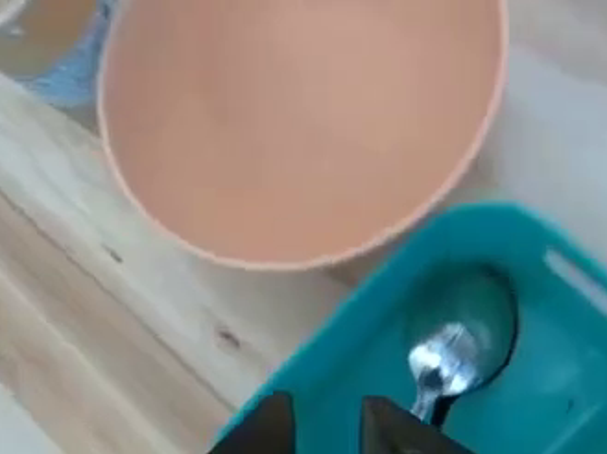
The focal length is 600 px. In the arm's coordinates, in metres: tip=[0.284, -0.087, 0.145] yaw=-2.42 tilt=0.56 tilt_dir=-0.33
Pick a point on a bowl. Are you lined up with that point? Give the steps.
Bowl: at (299, 100)
Spot straight below the gripper: (407, 400)
Offset right in the image ≈ -0.044 m
Offset up in the image ≈ 0.136 m
Image right, in the arm's axes = (cos(yaw), sin(yaw)) = (cos(-2.42), sin(-2.42)) = (-0.751, -0.661)
Image up, in the arm's axes = (-sin(yaw), cos(yaw)) = (0.661, -0.751)
Move = offset right × image right + offset up × image up = -0.044 × (-0.751, -0.661) + 0.136 × (0.661, -0.751) = (0.123, -0.073) m
New position = tip + move = (0.284, -0.087) + (0.123, -0.073) = (0.407, -0.160) m
Distance to move = √(0.123² + (-0.073)²) = 0.143 m
Lined up (within 0.02 m)? 0.143 ≥ 0.02, so no
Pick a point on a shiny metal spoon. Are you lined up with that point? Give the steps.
Shiny metal spoon: at (443, 358)
Spot straight below the gripper: (407, 400)
Offset right in the image ≈ 0.016 m
Offset up in the image ≈ 0.017 m
Image right, in the arm's axes = (cos(yaw), sin(yaw)) = (cos(-2.42), sin(-2.42)) = (-0.751, -0.661)
Image up, in the arm's axes = (-sin(yaw), cos(yaw)) = (0.661, -0.751)
Move = offset right × image right + offset up × image up = 0.016 × (-0.751, -0.661) + 0.017 × (0.661, -0.751) = (-0.001, -0.023) m
New position = tip + move = (0.284, -0.087) + (-0.001, -0.023) = (0.283, -0.110) m
Distance to move = √((-0.001)² + (-0.023)²) = 0.023 m
Lined up (within 0.02 m)? 0.023 ≥ 0.02, so no
